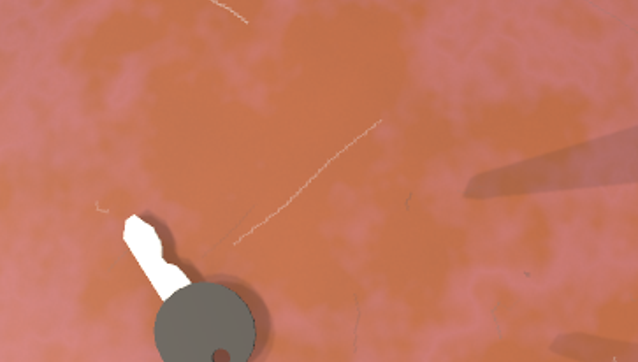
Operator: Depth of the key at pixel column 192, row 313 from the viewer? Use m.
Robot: Maybe 0.150 m.
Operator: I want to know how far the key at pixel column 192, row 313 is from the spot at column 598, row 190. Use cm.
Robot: Best guess: 9.6 cm.
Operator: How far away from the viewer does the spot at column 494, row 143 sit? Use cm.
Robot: It's about 16.0 cm away.
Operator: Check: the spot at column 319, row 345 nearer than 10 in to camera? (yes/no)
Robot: yes
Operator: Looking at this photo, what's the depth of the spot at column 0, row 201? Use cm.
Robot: Roughly 15.8 cm.
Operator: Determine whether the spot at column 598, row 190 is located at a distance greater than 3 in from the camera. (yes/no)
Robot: yes
